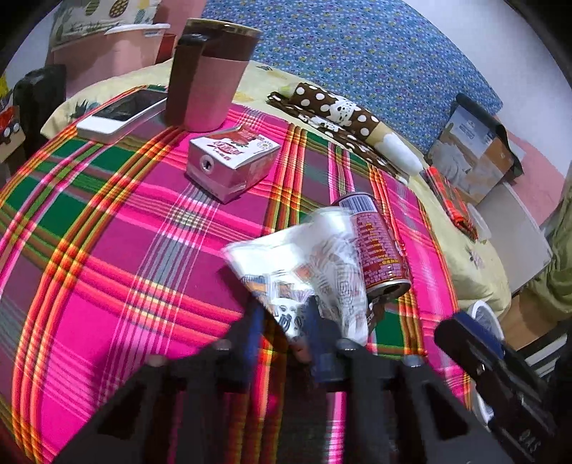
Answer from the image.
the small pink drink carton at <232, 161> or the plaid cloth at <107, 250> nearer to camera the plaid cloth
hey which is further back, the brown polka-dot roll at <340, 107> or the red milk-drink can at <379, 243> the brown polka-dot roll
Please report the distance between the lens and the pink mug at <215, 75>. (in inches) 6.1in
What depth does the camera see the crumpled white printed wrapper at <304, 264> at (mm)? 125mm
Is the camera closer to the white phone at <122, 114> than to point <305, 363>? no
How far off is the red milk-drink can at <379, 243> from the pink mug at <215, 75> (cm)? 20.6cm
